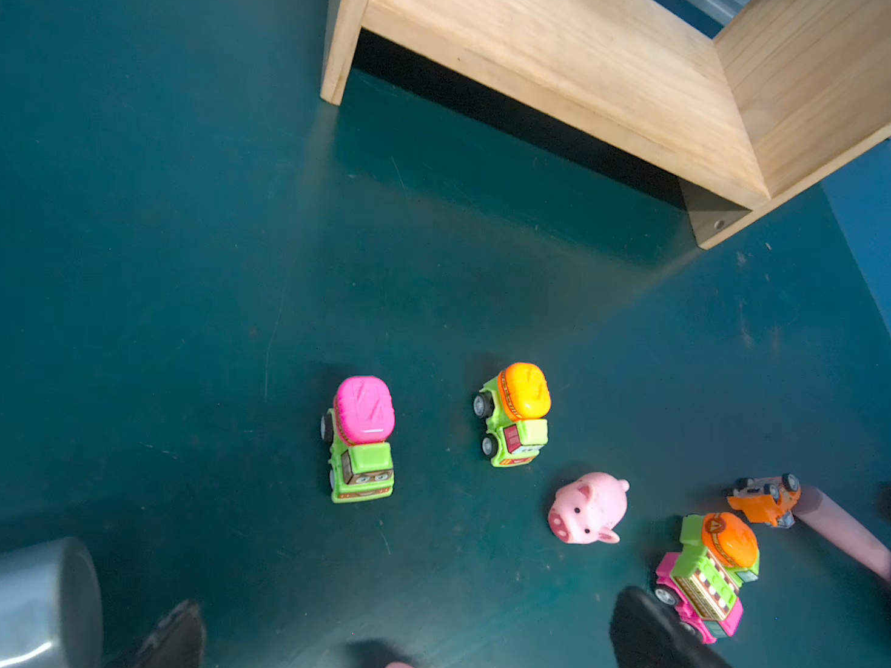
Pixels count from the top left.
- Which direction, right or left, in the camera's frame, would you tell someone to slide the gripper so it sits level with the orange vehicle at pixel (766, 497) side to side?
- Right.
- Suppose another picture is butted against this photo's left edge. Is the orange vehicle at pixel (766, 497) nearer that shared border than the opposite edge?
- No.
